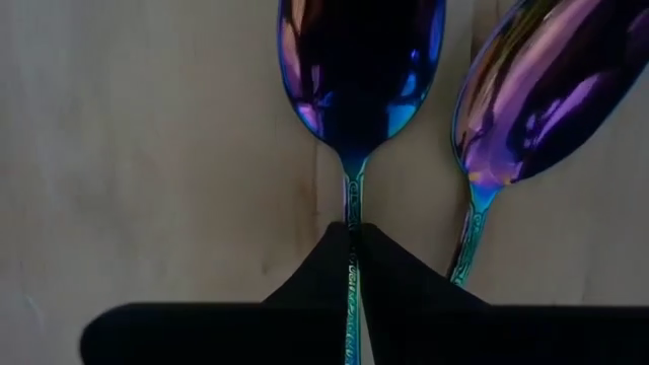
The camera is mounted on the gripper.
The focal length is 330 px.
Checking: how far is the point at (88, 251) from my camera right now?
Approx. 11 cm.
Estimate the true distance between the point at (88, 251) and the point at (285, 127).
Approx. 8 cm.
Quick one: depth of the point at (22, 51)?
Approx. 9 cm.
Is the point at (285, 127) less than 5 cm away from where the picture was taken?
No.
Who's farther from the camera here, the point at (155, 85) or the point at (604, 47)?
The point at (155, 85).
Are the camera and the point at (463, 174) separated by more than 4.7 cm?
Yes.
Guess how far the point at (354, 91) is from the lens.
Approx. 8 cm.
